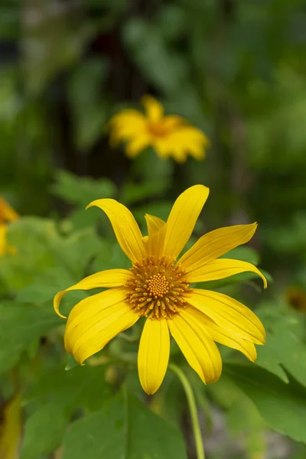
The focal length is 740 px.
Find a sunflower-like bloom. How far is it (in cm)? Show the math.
Pixel: (166, 294)
Edge pixels: (65, 338), (255, 229)
Size in the image = sqrt((255 - 65)^2 + (338 - 229)^2) = 219 px
True size ≈ 9.9 cm
Distance from the camera = focal length * true size / size in the image = 740 * 9.9 / 219 = 33.5 cm
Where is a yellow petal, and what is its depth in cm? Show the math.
Pixel: (96, 284)
Edge pixels: (53, 301), (128, 271)
Size in the image = sqrt((128 - 53)^2 + (301 - 271)^2) = 81 px
True size ≈ 3.6 cm
Distance from the camera = focal length * true size / size in the image = 740 * 3.6 / 81 = 32.9 cm
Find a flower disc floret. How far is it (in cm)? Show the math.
Pixel: (157, 288)
Edge pixels: (155, 257), (160, 317)
Size in the image = sqrt((160 - 155)^2 + (317 - 257)^2) = 60 px
True size ≈ 2.9 cm
Distance from the camera = focal length * true size / size in the image = 740 * 2.9 / 60 = 35.8 cm
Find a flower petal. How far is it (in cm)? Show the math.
Pixel: (216, 245)
Edge pixels: (181, 264), (256, 223)
Size in the image = sqrt((256 - 181)^2 + (264 - 223)^2) = 85 px
True size ≈ 3.9 cm
Distance from the camera = focal length * true size / size in the image = 740 * 3.9 / 85 = 34.0 cm
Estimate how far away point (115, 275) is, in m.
0.341
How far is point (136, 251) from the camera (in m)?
0.353
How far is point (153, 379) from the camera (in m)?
0.314
